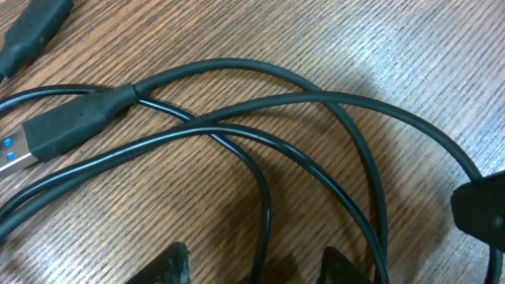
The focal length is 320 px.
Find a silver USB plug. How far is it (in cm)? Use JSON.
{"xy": [13, 157], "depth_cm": 10.2}
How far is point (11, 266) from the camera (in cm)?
10.3
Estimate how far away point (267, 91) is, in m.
0.128
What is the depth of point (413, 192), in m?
0.136
